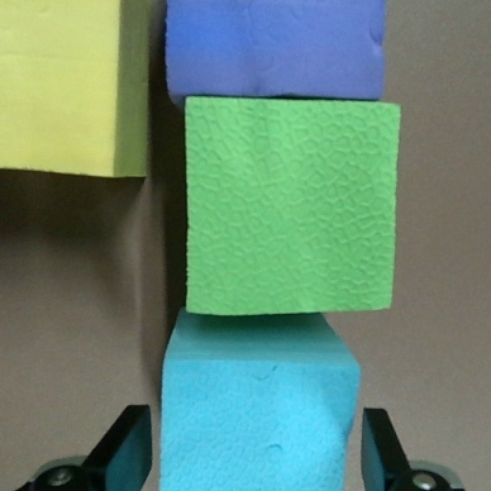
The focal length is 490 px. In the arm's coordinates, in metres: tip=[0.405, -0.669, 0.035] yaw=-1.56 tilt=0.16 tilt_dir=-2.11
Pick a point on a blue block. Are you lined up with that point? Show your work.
Blue block: pixel (257, 427)
Going straight down, the gripper lands at: (256, 443)
Gap right in the picture ≈ -0.001 m
Gap up in the picture ≈ 0.021 m
Picture right, in the arm's axes = (cos(yaw), sin(yaw)) = (cos(-1.56), sin(-1.56)) = (0.011, -1.000)
Picture up, in the arm's axes = (-sin(yaw), cos(yaw)) = (1.000, 0.011)
Move = gap right * picture right + gap up * picture up = -0.001 * (0.011, -1.000) + 0.021 * (1.000, 0.011) = (0.021, 0.001) m
Goal = tip + move = (0.405, -0.669) + (0.021, 0.001) = (0.426, -0.668) m
Length of the move = sqrt(0.021^2 + 0.001^2) = 0.021 m
Lined up (within 0.02 m)? 0.021 >= 0.02, so no
